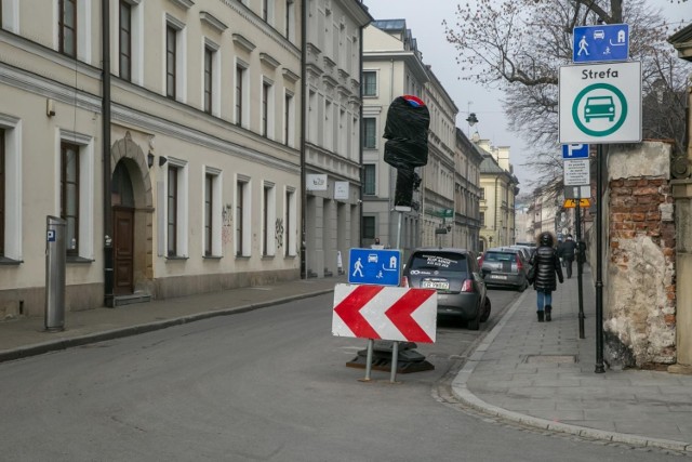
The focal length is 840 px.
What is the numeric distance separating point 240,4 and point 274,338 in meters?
15.5

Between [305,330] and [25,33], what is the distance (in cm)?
770

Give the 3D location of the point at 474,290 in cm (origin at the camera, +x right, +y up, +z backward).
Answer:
(243, -113, -1598)

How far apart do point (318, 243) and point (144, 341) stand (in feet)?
73.7

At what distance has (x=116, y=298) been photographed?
62.9 feet

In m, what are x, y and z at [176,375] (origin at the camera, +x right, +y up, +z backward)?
(-1.96, -1.68, -9.75)

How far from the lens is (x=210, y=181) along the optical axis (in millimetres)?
25188

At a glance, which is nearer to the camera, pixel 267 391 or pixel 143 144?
pixel 267 391

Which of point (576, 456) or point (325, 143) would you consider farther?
point (325, 143)

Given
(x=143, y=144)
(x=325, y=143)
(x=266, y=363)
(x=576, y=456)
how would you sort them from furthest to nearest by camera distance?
(x=325, y=143) > (x=143, y=144) > (x=266, y=363) > (x=576, y=456)

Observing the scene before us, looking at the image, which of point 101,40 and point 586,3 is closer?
point 101,40

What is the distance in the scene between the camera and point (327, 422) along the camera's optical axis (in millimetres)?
7324

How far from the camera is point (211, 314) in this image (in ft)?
59.3

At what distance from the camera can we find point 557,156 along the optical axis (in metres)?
43.6

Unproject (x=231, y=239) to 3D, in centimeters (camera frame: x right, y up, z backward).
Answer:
(-354, -27, -2617)

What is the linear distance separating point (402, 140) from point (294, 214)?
22005 millimetres

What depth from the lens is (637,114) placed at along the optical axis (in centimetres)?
961

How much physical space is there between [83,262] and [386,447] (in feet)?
41.9

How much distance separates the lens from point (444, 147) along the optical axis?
75.6m

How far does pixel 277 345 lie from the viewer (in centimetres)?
1298

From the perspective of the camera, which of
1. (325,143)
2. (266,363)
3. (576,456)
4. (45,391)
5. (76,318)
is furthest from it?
(325,143)

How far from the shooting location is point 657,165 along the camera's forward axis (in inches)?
386

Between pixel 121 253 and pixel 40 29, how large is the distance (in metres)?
5.95
